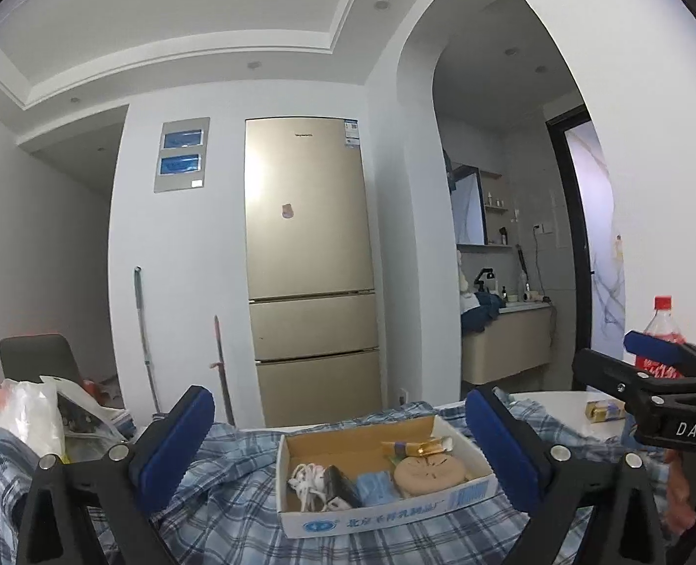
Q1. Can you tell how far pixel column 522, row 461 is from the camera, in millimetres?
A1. It's 63 millimetres away.

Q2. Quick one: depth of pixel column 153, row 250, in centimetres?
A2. 148.5 centimetres or so.

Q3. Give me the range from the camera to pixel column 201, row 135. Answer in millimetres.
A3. I'd estimate 1575 millimetres.

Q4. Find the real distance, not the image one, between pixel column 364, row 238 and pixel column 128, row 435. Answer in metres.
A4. roughly 1.108 metres

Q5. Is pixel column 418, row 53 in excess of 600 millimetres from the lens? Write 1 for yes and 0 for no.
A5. 1

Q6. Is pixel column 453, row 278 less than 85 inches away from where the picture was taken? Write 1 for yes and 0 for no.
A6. 1

